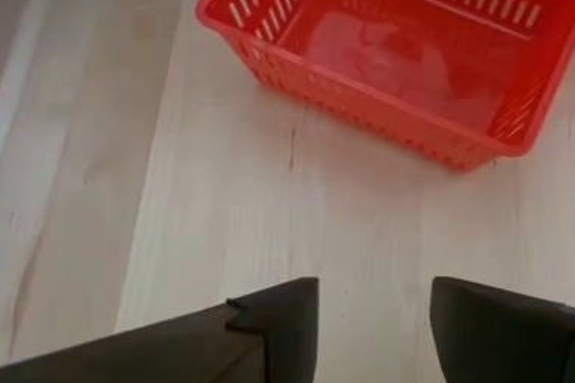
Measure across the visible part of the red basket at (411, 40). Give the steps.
Real span ≈ 14.9 cm
Edges: (240, 55), (571, 55)
Span in the image = 571 - 240 = 331 px
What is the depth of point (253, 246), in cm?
24.8
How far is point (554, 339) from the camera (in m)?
0.07
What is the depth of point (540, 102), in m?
0.20
